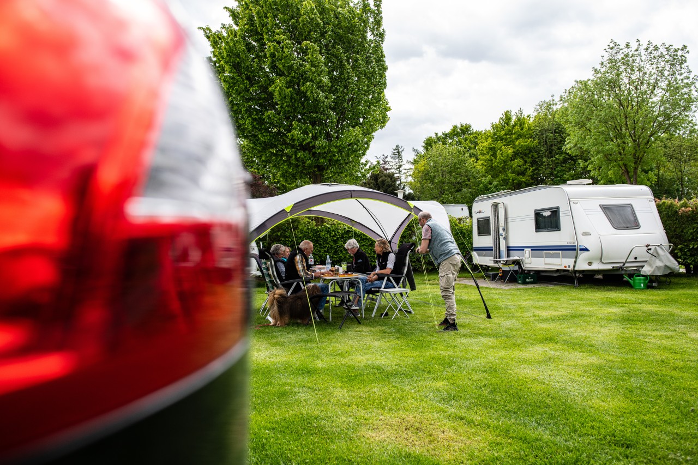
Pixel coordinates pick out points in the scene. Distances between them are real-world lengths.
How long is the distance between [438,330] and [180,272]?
6677 mm

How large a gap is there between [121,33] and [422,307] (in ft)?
29.8

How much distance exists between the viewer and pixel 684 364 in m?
4.77

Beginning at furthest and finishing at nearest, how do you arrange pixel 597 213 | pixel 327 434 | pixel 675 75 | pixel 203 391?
pixel 675 75 → pixel 597 213 → pixel 327 434 → pixel 203 391

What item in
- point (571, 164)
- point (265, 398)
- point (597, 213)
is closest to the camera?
point (265, 398)

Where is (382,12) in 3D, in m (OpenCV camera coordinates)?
(1.29, -8.49, 17.64)

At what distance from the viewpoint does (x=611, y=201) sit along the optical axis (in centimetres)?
1145

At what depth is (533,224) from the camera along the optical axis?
12.4 meters

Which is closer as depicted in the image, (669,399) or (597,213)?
(669,399)

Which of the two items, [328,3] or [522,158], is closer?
[328,3]

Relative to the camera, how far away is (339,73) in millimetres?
16750

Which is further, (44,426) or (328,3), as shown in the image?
(328,3)

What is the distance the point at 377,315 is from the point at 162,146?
26.7ft

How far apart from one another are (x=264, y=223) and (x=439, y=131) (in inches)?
1644

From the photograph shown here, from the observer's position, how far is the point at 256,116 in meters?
16.4

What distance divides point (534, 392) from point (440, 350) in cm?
169

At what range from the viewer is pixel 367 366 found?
504 cm

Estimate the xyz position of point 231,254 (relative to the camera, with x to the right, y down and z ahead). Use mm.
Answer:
(-153, 29, 597)

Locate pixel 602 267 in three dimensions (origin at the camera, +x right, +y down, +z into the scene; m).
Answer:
(5.97, 0.82, 10.79)

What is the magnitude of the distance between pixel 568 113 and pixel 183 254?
94.5 ft

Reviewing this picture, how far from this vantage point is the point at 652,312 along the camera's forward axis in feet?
24.9

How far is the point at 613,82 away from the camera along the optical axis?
70.8 feet

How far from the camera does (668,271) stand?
10.2m
